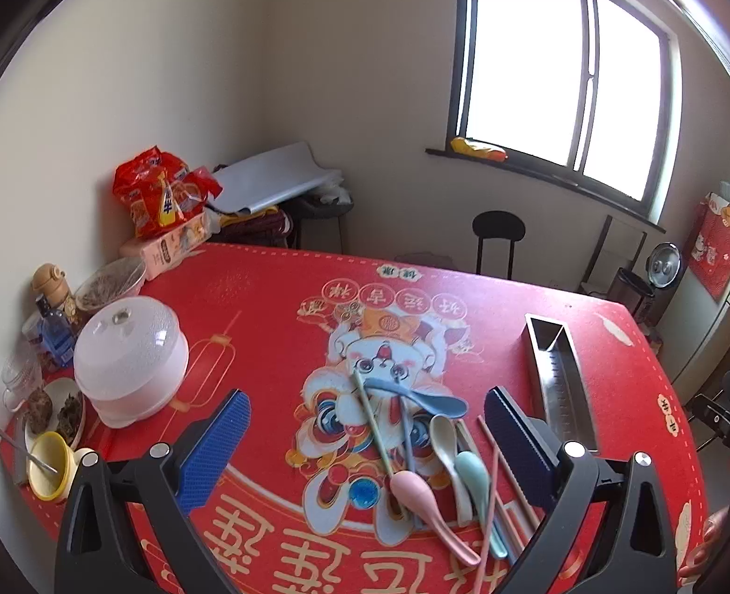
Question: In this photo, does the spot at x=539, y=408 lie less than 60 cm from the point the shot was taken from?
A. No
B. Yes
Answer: B

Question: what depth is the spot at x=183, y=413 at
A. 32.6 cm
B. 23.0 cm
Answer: A

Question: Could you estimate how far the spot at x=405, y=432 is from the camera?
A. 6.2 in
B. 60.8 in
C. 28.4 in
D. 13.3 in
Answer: D

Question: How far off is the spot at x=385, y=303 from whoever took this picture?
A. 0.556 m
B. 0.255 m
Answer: A

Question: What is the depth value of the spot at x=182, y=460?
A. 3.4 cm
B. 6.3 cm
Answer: B

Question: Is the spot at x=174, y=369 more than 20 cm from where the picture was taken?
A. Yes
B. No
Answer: A

